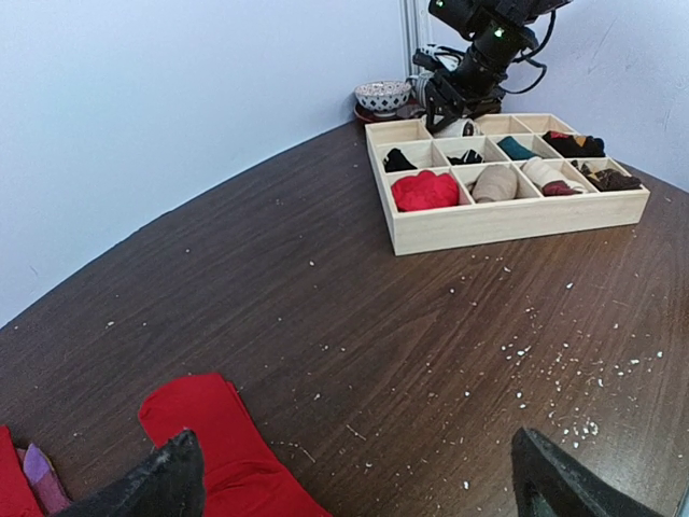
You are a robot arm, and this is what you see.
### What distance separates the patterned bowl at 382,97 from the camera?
63.6 cm.

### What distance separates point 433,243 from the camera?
37.6 cm.

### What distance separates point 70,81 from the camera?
34.4 cm.

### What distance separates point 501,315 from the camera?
30.8 cm.

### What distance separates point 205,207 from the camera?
51.8 cm.

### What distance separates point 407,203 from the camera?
37.2 cm.

